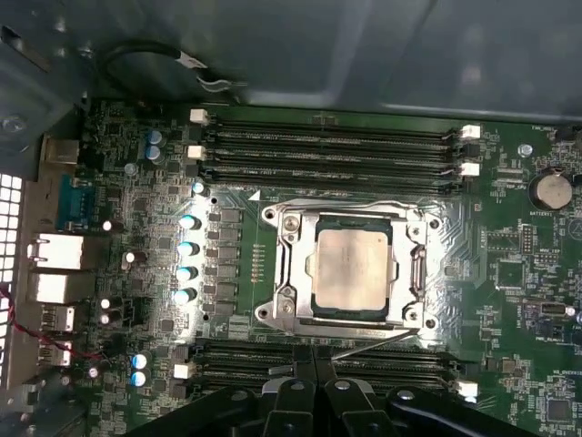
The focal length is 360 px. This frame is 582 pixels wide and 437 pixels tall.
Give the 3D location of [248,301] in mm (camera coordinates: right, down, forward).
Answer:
(-22, 44, 202)

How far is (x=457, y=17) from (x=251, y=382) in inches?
7.40

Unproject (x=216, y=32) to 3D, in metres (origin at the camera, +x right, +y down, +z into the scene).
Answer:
(-0.030, -0.079, 0.148)

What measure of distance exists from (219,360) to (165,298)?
4.6 centimetres

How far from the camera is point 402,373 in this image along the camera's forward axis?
19.7 centimetres

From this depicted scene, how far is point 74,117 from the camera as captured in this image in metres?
0.203

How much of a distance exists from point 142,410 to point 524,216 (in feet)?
0.796

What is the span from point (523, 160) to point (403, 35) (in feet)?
0.400

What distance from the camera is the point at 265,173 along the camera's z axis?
8.14 inches

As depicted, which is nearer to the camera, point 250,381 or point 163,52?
point 163,52

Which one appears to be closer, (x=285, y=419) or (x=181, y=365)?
(x=285, y=419)

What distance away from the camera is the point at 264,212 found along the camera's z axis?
20.4 cm

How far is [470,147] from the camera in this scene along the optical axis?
19.0cm

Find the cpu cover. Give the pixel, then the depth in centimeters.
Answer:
[401,241], 19.9 centimeters

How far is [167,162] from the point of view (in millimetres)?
208

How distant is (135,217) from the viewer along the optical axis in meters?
0.206

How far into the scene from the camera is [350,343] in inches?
7.85

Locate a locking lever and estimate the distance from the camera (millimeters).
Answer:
(371, 347), 199 millimeters
